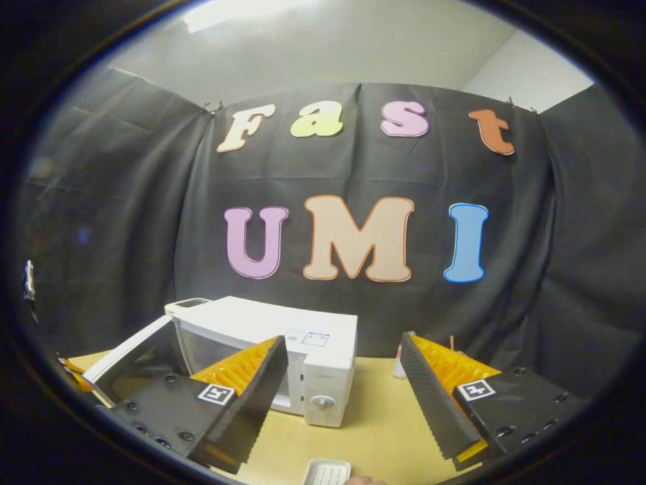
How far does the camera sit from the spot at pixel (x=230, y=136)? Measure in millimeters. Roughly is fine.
Looks like 924mm.
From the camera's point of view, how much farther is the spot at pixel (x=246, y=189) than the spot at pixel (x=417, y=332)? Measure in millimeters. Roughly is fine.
The gap is 181mm.
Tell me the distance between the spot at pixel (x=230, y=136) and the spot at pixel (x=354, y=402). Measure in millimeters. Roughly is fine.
Approximately 1326mm.
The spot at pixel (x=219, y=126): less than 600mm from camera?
No
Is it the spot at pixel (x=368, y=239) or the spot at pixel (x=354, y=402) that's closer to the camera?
It's the spot at pixel (x=354, y=402).
